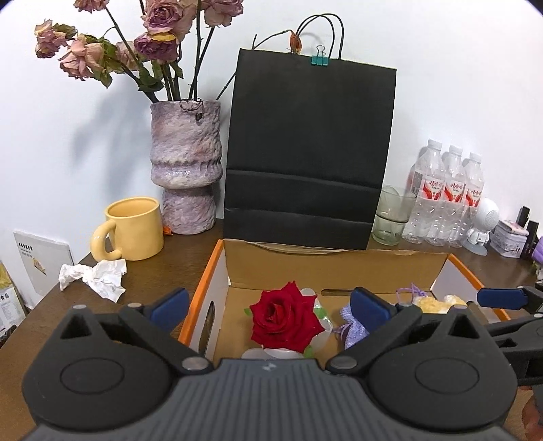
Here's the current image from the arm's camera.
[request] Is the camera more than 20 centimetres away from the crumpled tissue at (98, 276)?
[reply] yes
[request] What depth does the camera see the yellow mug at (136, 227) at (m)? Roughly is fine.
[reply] It's roughly 0.34 metres from the lens.
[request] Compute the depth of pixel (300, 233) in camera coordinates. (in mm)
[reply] Approximately 429 millimetres.
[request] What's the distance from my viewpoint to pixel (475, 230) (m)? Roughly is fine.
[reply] Around 0.48 metres.
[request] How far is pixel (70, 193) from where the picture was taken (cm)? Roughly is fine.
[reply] That's 56 centimetres.
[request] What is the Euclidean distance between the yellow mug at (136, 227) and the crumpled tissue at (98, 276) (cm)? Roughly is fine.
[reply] I get 9 centimetres.
